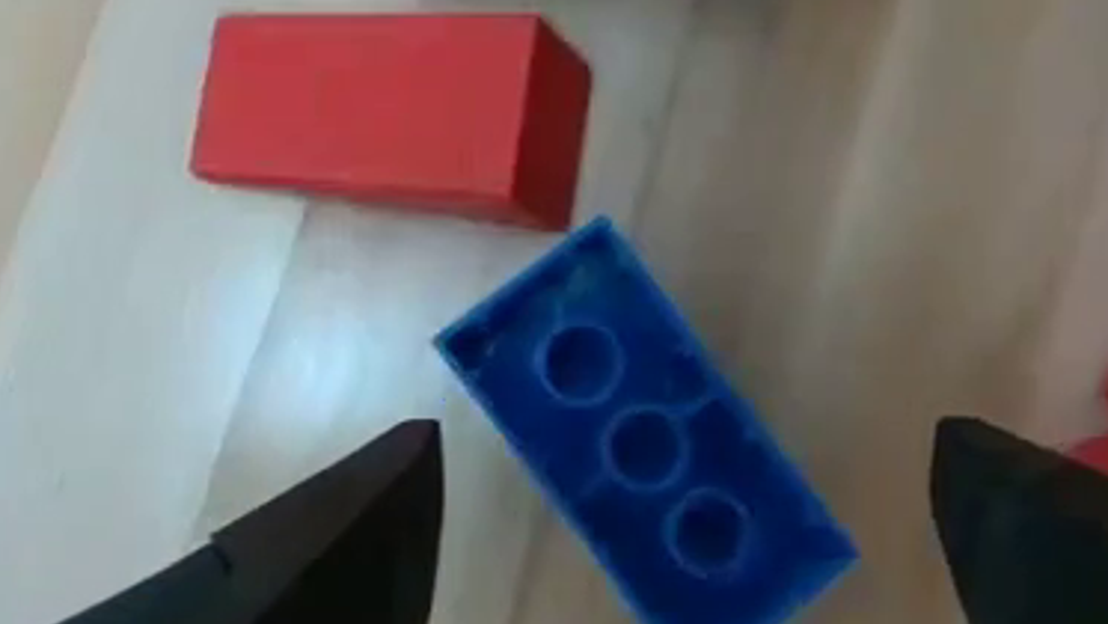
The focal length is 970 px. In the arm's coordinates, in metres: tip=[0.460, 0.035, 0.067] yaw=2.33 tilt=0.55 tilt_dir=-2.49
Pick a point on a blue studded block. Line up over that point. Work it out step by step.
Blue studded block: at (643, 447)
Going straight down, the gripper lands at: (650, 474)
Error right in the image ≈ -0.002 m
Error up in the image ≈ 0.004 m
Image right, in the arm's axes = (cos(yaw), sin(yaw)) = (cos(2.33), sin(2.33)) = (-0.688, 0.725)
Image up, in the arm's axes = (-sin(yaw), cos(yaw)) = (-0.725, -0.688)
Move = error right × image right + error up × image up = -0.002 × (-0.688, 0.725) + 0.004 × (-0.725, -0.688) = (-0.002, -0.004) m
New position = tip + move = (0.460, 0.035) + (-0.002, -0.004) = (0.458, 0.031) m
Distance to move = √((-0.002)² + (-0.004)²) = 0.004 m
Lined up before moving (within 0.02 m)? 0.004 < 0.02, so yes
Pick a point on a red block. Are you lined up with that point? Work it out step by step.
Red block: at (390, 117)
Going straight down, the gripper lands at: (650, 474)
Error right in the image ≈ -0.040 m
Error up in the image ≈ 0.055 m
Image right, in the arm's axes = (cos(yaw), sin(yaw)) = (cos(2.33), sin(2.33)) = (-0.688, 0.725)
Image up, in the arm's axes = (-sin(yaw), cos(yaw)) = (-0.725, -0.688)
Move = error right × image right + error up × image up = -0.040 × (-0.688, 0.725) + 0.055 × (-0.725, -0.688) = (-0.012, -0.067) m
New position = tip + move = (0.460, 0.035) + (-0.012, -0.067) = (0.448, -0.032) m
Distance to move = √((-0.012)² + (-0.067)²) = 0.068 m
Lined up (within 0.02 m)? 0.068 ≥ 0.02, so no
